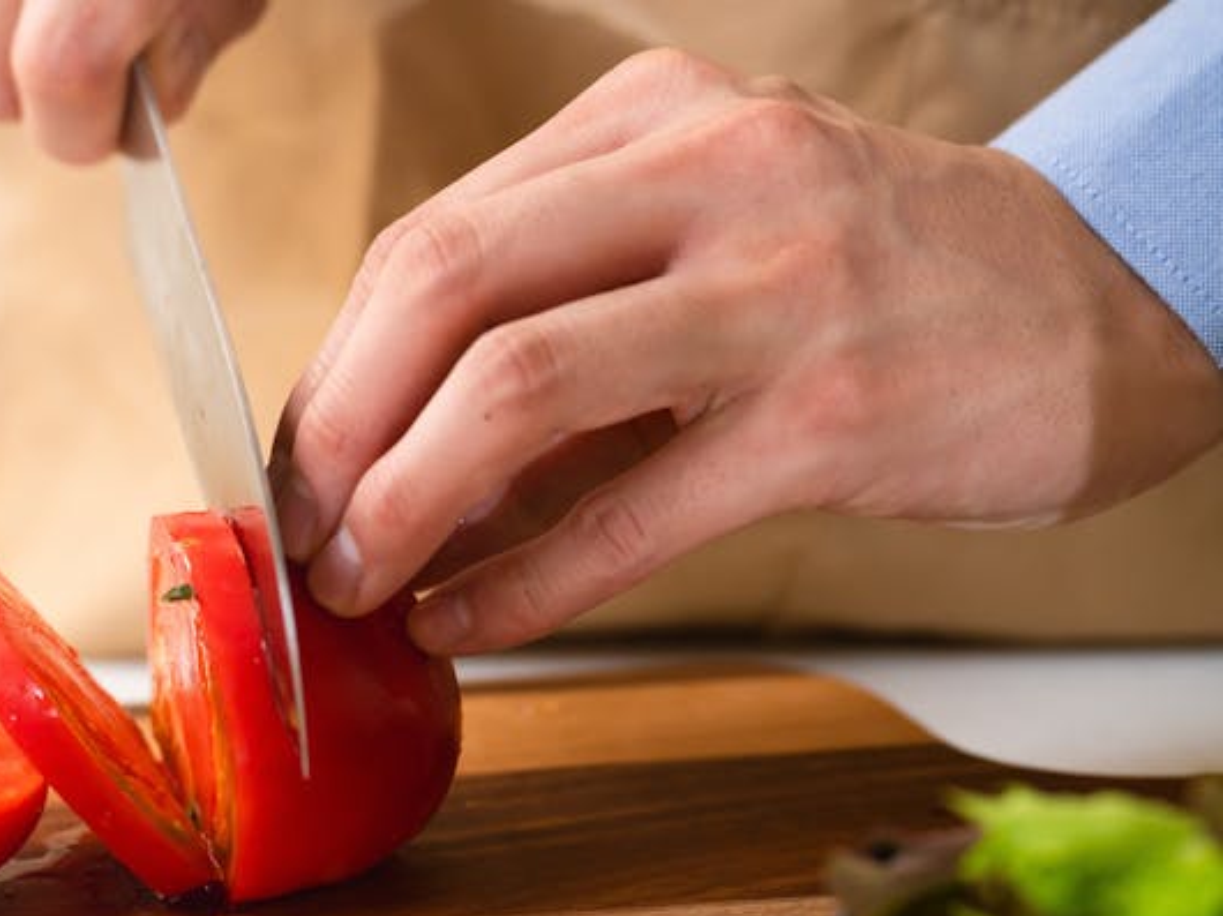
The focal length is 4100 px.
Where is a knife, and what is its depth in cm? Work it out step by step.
Pixel: (206, 372)
Opposite edges: (137, 61), (303, 774)
Size in the image = √((303 − 137)² + (774 − 61)²) = 732 px
Actual size ≈ 14.0 cm
Depth = focal length × actual size / size in the image = 4100 × 14.0 / 732 = 78.4 cm
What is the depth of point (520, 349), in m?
0.715
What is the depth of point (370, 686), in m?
0.756
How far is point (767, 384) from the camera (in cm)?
74.2
